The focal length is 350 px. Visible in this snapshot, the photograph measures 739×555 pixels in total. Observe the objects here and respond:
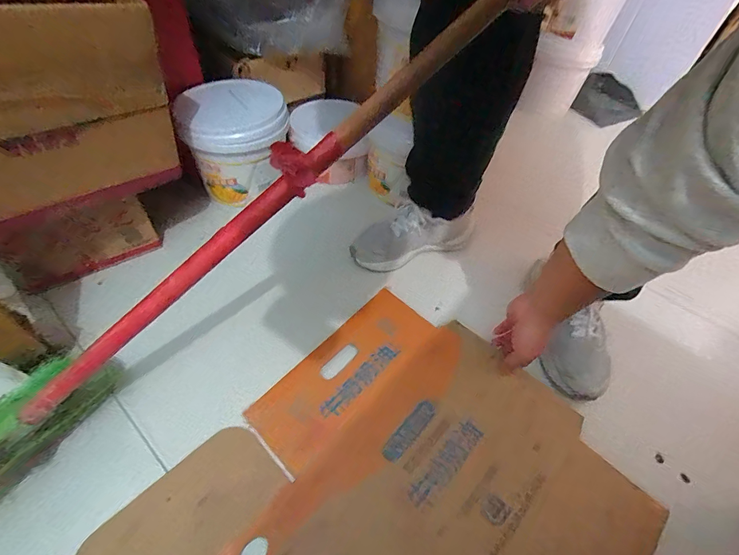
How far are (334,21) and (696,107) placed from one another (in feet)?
2.295

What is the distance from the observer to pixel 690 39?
3.457ft

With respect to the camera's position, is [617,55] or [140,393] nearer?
[140,393]

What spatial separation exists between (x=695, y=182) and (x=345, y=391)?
0.440 meters

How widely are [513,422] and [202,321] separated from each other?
0.509 metres

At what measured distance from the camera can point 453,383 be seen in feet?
1.677

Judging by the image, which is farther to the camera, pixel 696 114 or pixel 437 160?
pixel 437 160

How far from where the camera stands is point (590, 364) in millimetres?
535

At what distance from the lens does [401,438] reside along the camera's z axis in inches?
18.77

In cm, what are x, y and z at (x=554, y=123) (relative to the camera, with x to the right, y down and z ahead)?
(62.2, -51.6, 118.4)

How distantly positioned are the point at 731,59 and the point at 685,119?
0.035m

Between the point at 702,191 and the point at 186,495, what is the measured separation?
0.579 meters

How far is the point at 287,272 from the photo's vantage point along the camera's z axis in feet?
2.130

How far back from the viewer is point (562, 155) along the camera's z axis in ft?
3.981

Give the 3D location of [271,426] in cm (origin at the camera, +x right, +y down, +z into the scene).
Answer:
(-13.5, 20.6, 48.6)

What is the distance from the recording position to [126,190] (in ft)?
1.713

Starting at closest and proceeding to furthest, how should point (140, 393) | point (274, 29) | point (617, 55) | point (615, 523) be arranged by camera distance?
point (615, 523) → point (140, 393) → point (274, 29) → point (617, 55)

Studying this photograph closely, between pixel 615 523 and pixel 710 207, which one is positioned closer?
pixel 710 207

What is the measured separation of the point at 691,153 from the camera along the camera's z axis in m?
0.225

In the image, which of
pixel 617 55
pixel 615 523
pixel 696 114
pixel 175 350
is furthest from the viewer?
pixel 617 55

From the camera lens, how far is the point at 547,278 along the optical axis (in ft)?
1.493

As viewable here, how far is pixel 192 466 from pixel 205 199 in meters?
0.521

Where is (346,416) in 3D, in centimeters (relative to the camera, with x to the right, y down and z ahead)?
(-3.3, 19.5, 49.5)
